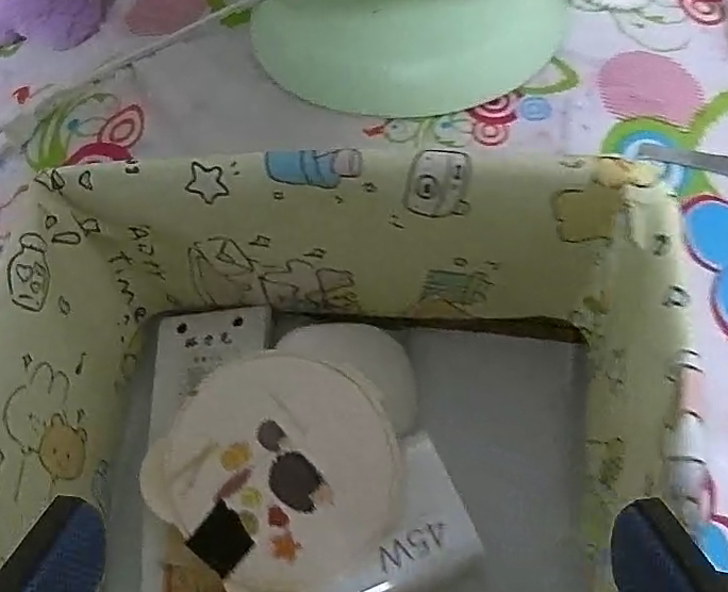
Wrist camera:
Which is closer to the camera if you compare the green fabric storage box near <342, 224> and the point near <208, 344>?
the green fabric storage box
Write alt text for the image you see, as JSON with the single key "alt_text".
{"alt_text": "A pale yellow-green fabric bin with doodle prints, holding a round cream item and white boxes, on a colourful patterned cloth."}
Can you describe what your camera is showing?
My gripper is over an open fabric bin that holds a round cream item with coloured decorations and some white packaging, with a pale green round base behind it on a patterned cloth.
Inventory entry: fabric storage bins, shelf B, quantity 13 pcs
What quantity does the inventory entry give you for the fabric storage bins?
The entry gives a quantity of 13 pcs.
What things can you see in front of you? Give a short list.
Fabric bin, round cream item, white boxes, pale green base, patterned cloth
